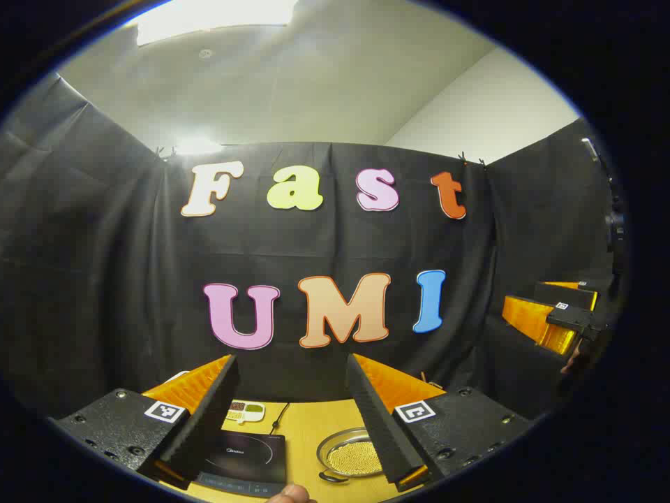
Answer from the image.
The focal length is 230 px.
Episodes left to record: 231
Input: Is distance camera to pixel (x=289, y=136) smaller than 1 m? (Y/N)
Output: N
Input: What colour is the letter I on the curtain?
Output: Blue
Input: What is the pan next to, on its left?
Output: The black cooktop
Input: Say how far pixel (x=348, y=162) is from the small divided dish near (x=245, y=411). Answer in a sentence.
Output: Measured in 3D, the distance from pixel (x=348, y=162) to the small divided dish near (x=245, y=411) is 1.267 m.
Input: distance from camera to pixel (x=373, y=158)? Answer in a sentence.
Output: The distance between the camera and pixel (x=373, y=158) comes out to 0.964 m.
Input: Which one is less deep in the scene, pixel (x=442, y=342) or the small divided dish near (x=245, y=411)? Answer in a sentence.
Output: Between pixel (x=442, y=342) and the small divided dish near (x=245, y=411), the lens is nearest to the small divided dish near (x=245, y=411).
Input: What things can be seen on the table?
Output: A black cooktop, a pan of small yellow pieces, and a divided dish
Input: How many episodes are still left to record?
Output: 231 episodes
